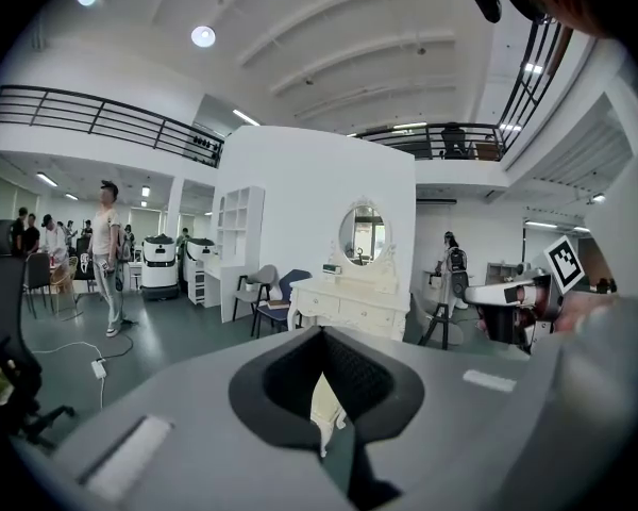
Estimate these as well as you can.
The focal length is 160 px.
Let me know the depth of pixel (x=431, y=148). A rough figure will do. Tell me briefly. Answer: Depth: 8 ft.
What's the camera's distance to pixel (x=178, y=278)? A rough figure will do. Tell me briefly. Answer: 8 ft or so.
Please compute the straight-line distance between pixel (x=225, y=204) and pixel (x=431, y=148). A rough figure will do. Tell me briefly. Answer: About 13 ft, straight-line.
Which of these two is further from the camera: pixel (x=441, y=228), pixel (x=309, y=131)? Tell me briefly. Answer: Farther: pixel (x=441, y=228)
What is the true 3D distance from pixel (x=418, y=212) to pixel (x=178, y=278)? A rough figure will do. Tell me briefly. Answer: Straight line: 17 ft.
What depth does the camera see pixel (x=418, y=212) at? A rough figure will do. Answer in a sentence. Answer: That's 10 ft.
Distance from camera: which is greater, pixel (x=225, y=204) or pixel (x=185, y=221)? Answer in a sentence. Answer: Pixel (x=185, y=221) is the more distant one.
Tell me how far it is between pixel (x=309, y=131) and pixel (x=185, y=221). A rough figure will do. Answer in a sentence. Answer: My estimate is 14 ft.
